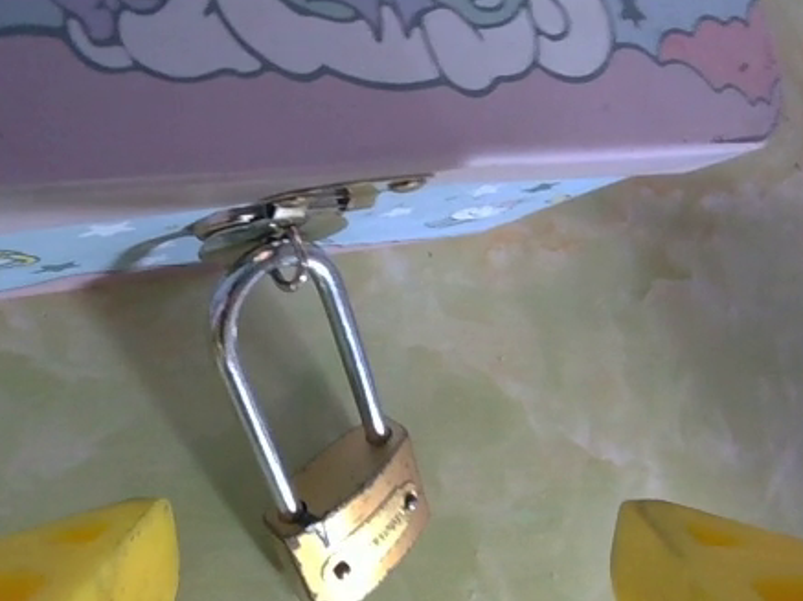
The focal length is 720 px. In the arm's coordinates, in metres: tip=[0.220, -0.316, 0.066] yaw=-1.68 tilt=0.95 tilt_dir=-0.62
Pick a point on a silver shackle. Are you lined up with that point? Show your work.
Silver shackle: pixel (285, 252)
Going straight down, the gripper lands at: (287, 486)
Offset right in the image ~ -0.014 m
Offset up in the image ~ 0.033 m
Image right, in the arm's axes = (cos(yaw), sin(yaw)) = (cos(-1.68), sin(-1.68)) = (-0.109, -0.994)
Image up, in the arm's axes = (-sin(yaw), cos(yaw)) = (0.994, -0.109)
Move = offset right * image right + offset up * image up = -0.014 * (-0.109, -0.994) + 0.033 * (0.994, -0.109) = (0.034, 0.010) m
New position = tip + move = (0.220, -0.316) + (0.034, 0.010) = (0.254, -0.306) m
Distance to move = sqrt(0.034**2 + 0.010**2) = 0.035 m
Lined up (within 0.02 m)? 0.035 >= 0.02, so no
